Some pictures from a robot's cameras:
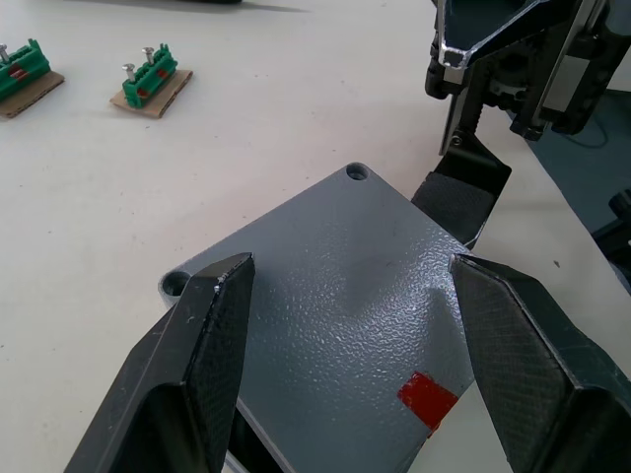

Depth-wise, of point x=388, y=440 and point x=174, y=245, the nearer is point x=388, y=440.
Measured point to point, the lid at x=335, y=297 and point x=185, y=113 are 182mm apart.
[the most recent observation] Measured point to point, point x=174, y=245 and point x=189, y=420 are 129mm apart.
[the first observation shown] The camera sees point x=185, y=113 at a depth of 233mm.
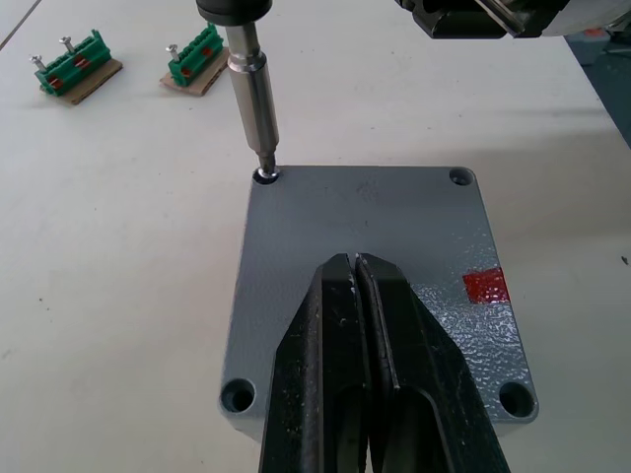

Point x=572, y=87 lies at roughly 236mm from the camera.
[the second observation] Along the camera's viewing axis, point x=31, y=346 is 154mm out.
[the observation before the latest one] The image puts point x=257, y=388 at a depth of 84mm.
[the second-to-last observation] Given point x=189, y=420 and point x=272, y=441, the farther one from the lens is point x=272, y=441.
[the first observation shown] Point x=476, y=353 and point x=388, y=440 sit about 27mm from each other.
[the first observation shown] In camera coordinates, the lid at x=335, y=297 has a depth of 99mm.
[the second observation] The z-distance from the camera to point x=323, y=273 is 88mm.
